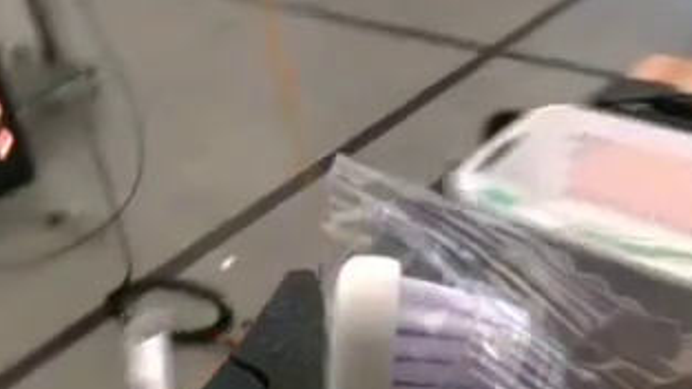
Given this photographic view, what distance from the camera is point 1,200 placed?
2356 mm

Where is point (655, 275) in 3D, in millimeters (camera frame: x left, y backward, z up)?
(-169, -414, -44)

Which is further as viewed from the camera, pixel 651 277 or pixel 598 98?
pixel 598 98

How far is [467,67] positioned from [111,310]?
5.414 feet

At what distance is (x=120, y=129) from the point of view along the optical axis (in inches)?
104.85

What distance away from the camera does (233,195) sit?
2.200 m

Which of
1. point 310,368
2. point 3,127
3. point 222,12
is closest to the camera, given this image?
point 310,368

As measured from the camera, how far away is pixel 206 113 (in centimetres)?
267.4

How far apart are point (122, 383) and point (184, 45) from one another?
6.762 ft

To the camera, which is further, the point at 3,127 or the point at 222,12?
the point at 222,12

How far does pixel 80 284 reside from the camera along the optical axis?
1.904m

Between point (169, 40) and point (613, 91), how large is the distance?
9.686 ft

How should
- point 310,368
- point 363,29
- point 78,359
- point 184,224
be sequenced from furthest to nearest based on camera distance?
point 363,29
point 184,224
point 78,359
point 310,368

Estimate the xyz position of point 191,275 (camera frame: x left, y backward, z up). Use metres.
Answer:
(0.417, -1.893, -0.215)

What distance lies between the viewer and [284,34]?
3.271 metres

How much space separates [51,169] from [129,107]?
1.552 ft

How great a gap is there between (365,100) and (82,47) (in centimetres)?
162.6

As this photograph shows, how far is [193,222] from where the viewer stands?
2.095m

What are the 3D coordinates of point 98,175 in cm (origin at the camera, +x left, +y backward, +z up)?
(84.9, -237.6, 6.4)

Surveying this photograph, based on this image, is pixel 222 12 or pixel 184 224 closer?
pixel 184 224

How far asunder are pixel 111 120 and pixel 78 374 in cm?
133.7

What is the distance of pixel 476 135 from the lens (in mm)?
2347

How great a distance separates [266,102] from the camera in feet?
8.898
